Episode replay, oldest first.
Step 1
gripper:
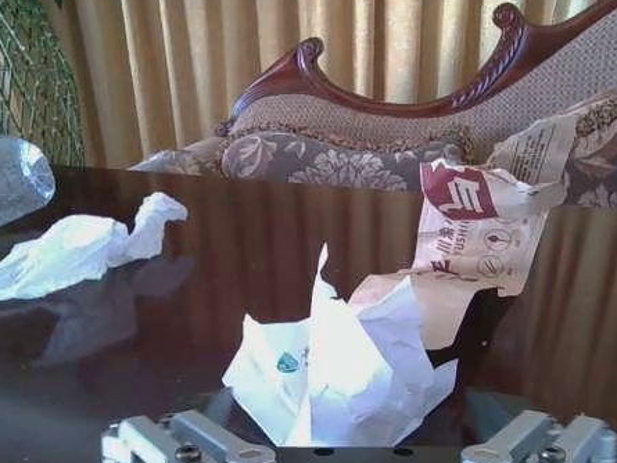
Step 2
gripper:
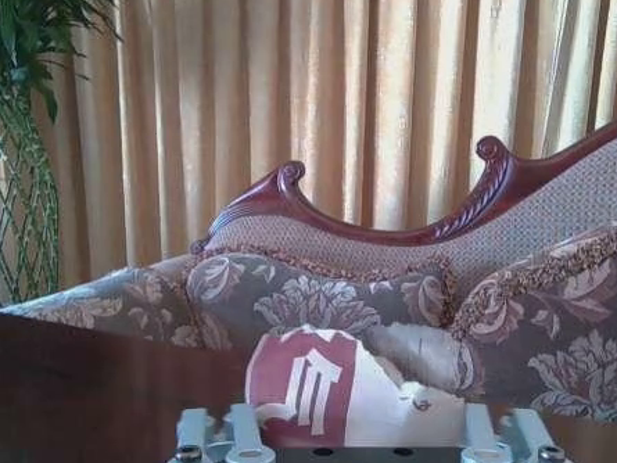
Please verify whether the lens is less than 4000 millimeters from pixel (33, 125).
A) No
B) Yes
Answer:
B
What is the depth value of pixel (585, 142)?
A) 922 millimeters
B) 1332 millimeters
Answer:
B
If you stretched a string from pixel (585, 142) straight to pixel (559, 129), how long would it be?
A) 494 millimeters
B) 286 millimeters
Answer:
A
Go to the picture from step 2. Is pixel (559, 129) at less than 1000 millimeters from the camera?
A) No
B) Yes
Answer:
A
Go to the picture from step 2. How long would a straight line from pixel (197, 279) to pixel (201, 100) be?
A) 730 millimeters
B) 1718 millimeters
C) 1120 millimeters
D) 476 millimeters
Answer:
C
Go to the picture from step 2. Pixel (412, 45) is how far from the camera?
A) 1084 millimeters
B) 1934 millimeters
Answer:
B
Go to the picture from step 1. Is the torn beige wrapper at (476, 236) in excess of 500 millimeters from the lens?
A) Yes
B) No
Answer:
B
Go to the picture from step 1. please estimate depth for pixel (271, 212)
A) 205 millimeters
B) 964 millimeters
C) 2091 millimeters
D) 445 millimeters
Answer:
D
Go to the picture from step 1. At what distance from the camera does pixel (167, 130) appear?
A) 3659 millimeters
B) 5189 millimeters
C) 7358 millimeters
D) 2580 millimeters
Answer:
D
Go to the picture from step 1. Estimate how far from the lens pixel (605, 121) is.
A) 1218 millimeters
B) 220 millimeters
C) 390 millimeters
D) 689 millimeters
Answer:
A
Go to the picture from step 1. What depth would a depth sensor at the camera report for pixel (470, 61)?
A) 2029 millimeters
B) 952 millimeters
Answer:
A
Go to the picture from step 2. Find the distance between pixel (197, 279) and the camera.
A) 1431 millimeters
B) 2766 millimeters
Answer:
A
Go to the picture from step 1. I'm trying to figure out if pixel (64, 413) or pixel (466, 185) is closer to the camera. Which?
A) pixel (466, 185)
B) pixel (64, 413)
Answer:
B
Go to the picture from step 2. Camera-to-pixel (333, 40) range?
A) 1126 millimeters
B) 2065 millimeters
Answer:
B
